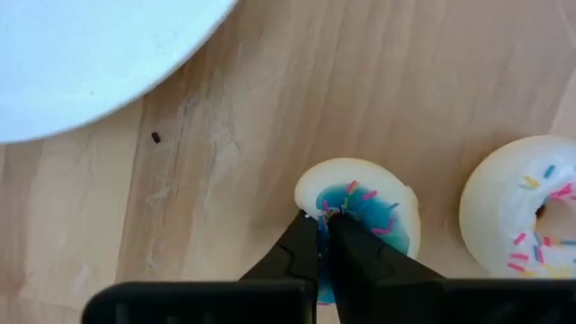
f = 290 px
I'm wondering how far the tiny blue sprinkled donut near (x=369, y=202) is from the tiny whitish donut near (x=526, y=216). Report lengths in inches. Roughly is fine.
around 2 in

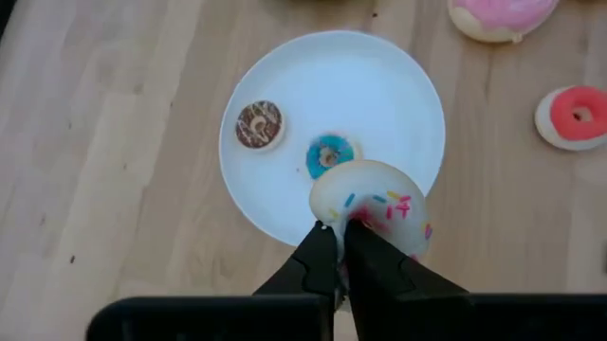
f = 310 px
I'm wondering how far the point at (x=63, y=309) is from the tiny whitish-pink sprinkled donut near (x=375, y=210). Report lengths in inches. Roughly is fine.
around 15 in

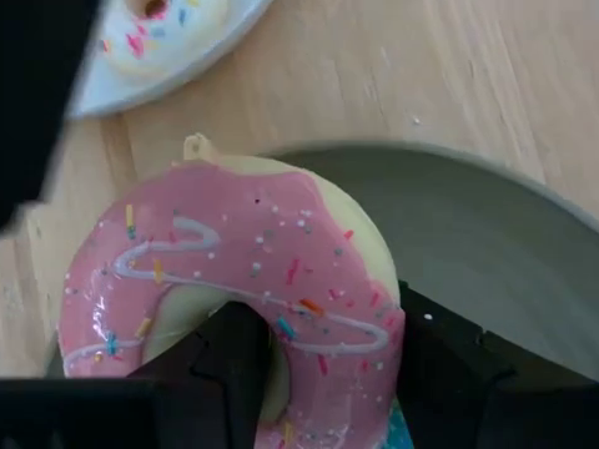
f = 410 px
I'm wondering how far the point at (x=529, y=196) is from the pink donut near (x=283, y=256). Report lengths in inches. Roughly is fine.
around 4 in

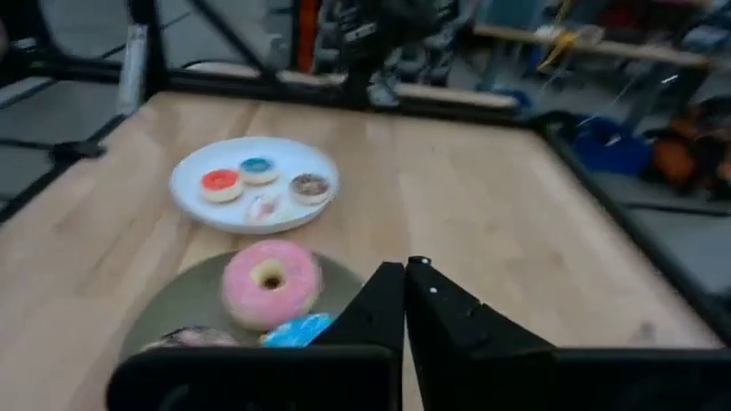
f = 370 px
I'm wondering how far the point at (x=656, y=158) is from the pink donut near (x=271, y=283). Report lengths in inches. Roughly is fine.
around 118 in

